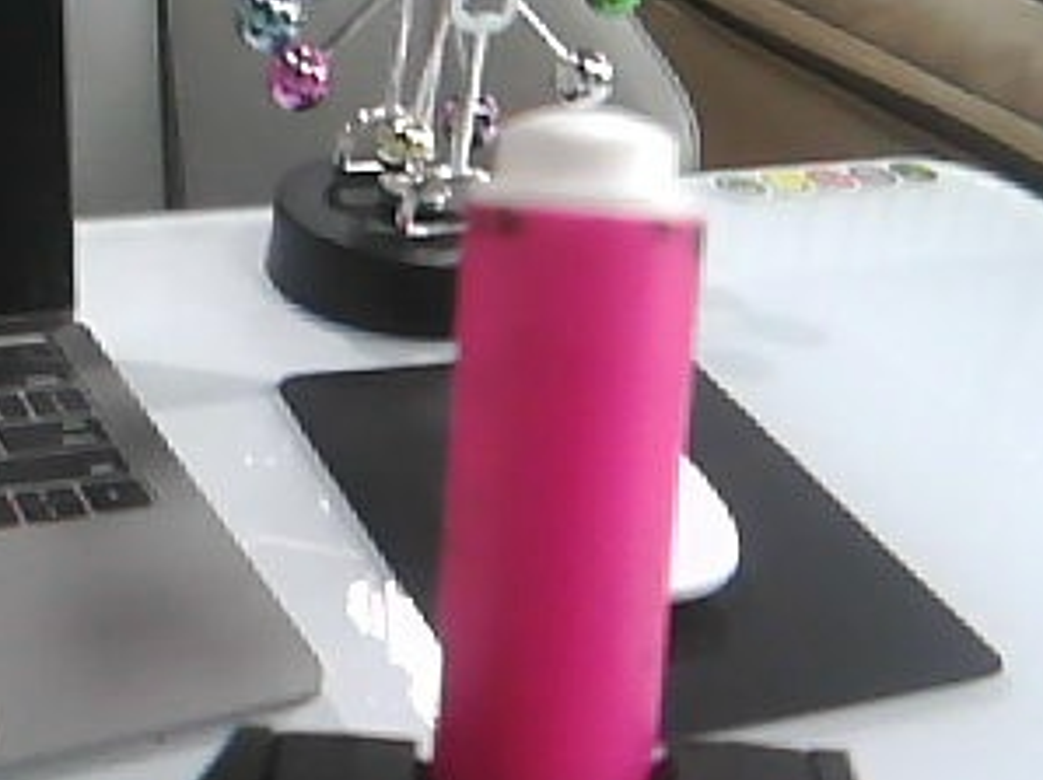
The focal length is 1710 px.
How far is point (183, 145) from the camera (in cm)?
88.3
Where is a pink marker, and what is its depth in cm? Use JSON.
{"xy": [582, 257], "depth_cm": 9.6}
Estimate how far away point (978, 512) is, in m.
0.593
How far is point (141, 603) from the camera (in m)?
0.458
